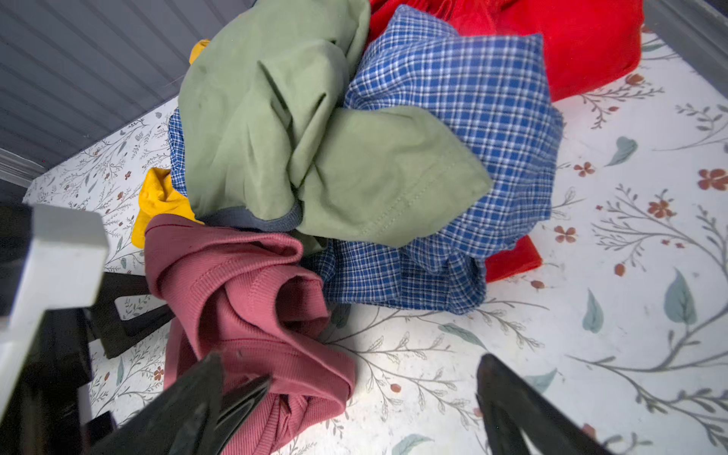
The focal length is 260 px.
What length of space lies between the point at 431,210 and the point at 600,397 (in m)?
0.155

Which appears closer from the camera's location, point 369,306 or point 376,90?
point 376,90

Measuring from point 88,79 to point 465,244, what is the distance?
2.424 ft

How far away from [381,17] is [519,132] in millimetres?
224

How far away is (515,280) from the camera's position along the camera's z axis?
0.194 metres

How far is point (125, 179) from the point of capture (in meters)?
0.469

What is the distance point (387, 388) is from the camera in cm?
20.1

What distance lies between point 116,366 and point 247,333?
289mm

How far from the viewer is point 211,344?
0.158 metres

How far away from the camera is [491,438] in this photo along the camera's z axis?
3.44 inches

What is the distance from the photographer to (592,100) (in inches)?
8.49

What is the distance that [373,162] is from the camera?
151mm

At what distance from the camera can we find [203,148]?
21.6cm

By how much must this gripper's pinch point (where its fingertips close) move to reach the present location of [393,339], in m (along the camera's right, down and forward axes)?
(0.035, 0.041, 0.117)

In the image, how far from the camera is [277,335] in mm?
159

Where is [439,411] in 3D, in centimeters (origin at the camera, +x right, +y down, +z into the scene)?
(6.3, 12.8, 18.4)

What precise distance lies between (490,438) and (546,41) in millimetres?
244

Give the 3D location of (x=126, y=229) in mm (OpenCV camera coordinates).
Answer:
(-360, 13, 409)

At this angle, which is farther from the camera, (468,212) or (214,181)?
(214,181)

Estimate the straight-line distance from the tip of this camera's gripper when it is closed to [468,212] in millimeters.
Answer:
93

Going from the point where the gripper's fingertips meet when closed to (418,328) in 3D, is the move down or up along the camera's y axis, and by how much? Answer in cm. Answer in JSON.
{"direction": "down", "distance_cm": 3.1}

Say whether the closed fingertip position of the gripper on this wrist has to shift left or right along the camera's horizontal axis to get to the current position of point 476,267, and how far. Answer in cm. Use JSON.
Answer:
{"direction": "right", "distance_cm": 8.6}

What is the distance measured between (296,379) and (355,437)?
0.254ft

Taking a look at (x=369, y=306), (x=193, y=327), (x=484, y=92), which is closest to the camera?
(x=484, y=92)

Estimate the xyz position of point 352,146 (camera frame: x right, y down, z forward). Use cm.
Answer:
(0.0, -4.3, 15.5)

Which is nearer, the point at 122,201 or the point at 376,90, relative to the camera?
the point at 376,90

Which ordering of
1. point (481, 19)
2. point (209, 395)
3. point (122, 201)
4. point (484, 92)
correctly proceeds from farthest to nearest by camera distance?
point (122, 201)
point (481, 19)
point (484, 92)
point (209, 395)
